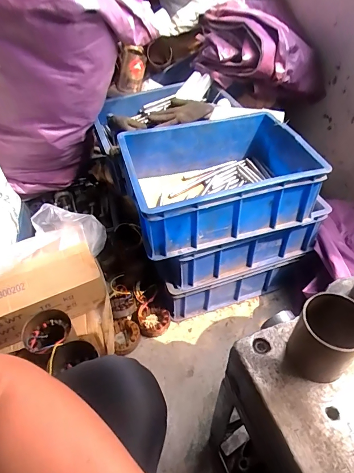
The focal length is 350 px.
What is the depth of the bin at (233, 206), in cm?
82.0
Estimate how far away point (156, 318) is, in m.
0.909
